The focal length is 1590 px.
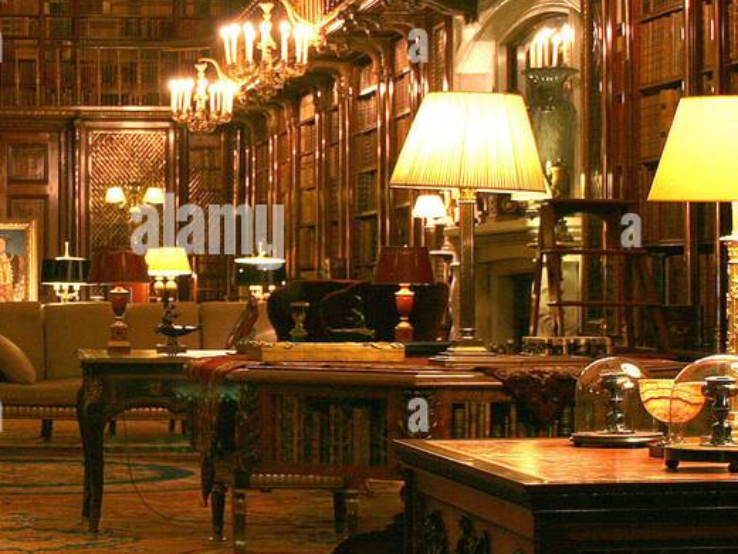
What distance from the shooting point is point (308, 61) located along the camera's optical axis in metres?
14.7

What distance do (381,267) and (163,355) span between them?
5.00 feet

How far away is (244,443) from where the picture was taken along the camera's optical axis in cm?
633

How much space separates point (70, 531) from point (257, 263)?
6.17 meters

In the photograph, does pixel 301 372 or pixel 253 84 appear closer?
pixel 301 372

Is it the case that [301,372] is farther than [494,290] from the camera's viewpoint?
No

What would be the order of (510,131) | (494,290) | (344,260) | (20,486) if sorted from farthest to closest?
(344,260) > (494,290) > (20,486) > (510,131)

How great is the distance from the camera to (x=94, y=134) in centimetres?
1856

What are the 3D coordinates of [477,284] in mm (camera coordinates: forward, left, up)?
(11109, -739, -55)

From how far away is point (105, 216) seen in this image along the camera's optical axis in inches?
732

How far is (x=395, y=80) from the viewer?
43.7 ft

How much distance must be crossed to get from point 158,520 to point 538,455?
4651 millimetres

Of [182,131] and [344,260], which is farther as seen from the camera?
[182,131]

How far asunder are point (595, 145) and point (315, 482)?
320 cm

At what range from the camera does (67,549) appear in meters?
6.87

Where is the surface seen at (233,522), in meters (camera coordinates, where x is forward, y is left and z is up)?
(6.81, 0.58, -1.05)

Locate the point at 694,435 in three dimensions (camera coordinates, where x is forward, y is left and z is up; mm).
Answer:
(3440, -681, -334)

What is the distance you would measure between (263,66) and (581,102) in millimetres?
5662

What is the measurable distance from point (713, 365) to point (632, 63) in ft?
16.3

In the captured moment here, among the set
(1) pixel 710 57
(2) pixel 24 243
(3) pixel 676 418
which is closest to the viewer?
(3) pixel 676 418

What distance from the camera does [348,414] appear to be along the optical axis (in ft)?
20.1

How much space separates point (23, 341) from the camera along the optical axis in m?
11.2

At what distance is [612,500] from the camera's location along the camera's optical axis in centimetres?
299
